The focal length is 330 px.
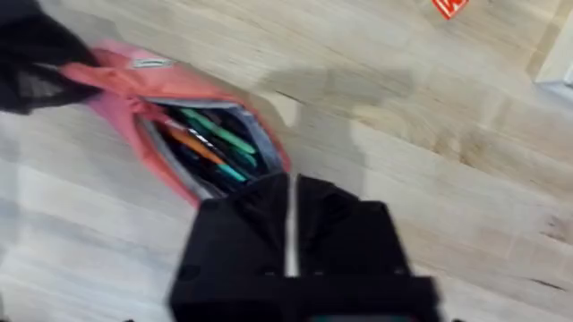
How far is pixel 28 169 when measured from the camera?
0.375 m

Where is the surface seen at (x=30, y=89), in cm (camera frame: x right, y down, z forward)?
(-19.9, -5.1, 25.0)

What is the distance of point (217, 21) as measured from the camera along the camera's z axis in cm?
35.6

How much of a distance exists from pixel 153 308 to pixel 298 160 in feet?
0.850

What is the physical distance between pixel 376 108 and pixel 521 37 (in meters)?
0.181

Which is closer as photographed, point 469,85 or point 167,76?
point 167,76

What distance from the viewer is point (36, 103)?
0.832 feet

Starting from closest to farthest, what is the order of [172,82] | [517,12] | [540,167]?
[172,82] → [517,12] → [540,167]

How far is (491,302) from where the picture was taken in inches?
16.57

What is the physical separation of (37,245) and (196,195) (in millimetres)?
240

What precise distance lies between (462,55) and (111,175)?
425mm

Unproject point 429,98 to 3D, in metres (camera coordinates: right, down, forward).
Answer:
(0.160, -0.067, 0.378)

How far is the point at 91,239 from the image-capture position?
0.391 m

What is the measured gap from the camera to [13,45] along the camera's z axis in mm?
243

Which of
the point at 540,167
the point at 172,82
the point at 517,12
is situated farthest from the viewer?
the point at 540,167

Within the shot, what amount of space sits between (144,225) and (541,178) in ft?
1.581

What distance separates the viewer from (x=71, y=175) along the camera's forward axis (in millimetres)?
378

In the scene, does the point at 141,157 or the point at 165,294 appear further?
the point at 165,294

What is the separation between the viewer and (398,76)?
372mm

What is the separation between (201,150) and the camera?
1.074 feet

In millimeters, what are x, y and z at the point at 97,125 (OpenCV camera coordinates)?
(-219, -35, 370)

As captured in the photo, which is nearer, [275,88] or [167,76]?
[167,76]

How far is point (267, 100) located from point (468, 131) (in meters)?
0.239
